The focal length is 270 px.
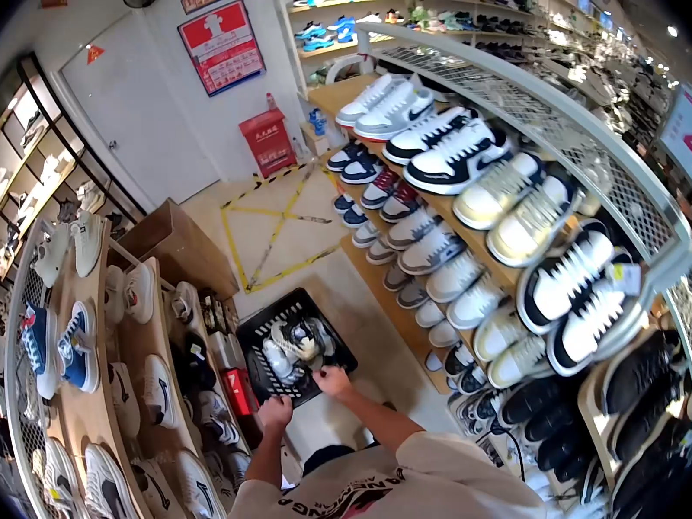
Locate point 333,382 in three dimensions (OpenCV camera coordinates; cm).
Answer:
(-2.7, 28.4, 56.7)

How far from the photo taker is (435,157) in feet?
1.545

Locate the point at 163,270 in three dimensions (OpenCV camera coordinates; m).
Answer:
(-0.850, 0.051, 1.023)

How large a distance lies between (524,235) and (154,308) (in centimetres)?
110.8

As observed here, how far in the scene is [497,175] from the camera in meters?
0.419

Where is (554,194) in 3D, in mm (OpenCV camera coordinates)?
(366, -112, 346)

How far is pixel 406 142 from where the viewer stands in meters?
0.510

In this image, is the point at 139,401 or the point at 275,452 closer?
the point at 275,452

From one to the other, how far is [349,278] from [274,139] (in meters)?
1.147

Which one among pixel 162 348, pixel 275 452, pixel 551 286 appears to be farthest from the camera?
pixel 162 348

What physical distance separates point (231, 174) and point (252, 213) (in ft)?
1.371

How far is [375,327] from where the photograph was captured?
52.10 inches

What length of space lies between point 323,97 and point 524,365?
101.7cm

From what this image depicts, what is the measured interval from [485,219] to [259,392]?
797mm

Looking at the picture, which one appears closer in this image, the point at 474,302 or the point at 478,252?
the point at 478,252

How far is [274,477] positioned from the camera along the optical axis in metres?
0.373

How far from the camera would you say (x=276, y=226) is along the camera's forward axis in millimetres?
1777

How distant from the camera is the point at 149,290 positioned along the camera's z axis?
79.5cm

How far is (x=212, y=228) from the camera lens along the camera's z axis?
1861 mm

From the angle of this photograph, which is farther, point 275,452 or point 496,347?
point 496,347

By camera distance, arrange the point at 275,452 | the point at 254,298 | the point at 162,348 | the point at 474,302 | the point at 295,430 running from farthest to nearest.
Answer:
the point at 254,298
the point at 295,430
the point at 162,348
the point at 474,302
the point at 275,452

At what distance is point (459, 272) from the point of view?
668 mm

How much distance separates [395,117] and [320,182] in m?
1.366
